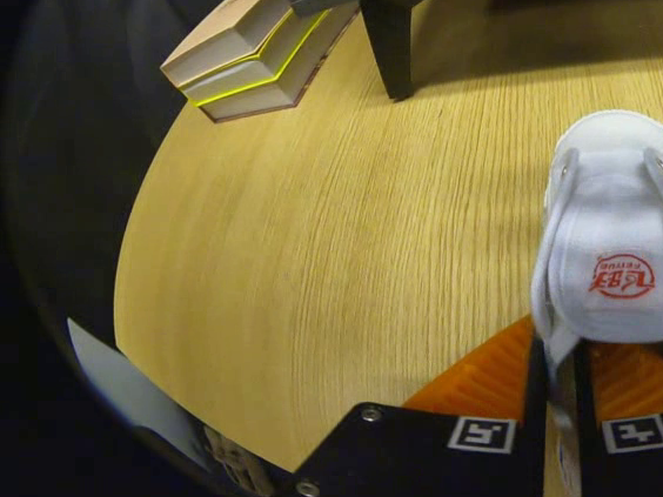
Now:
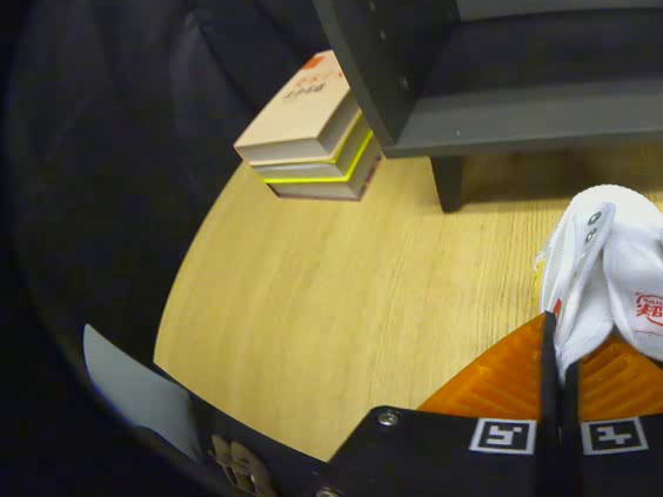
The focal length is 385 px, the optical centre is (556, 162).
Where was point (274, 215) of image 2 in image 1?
[207, 145]
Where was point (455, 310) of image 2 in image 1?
[398, 235]
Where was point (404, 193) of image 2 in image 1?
[348, 87]
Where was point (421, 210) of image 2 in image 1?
[364, 103]
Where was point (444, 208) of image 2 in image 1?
[393, 96]
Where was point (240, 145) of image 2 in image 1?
[165, 65]
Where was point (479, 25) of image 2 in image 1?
out of view
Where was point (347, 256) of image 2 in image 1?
[272, 177]
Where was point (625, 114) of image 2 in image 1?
out of view
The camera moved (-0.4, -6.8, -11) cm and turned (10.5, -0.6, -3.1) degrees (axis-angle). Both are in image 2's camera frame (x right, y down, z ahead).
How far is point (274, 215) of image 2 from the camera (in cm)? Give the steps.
Same point in image 1: (207, 145)
Lens distortion: too large to triangulate
Depth by eye: about 40.3 cm
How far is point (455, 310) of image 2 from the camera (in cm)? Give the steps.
Same point in image 1: (398, 235)
Lens distortion: too large to triangulate
Depth by eye: about 29.9 cm
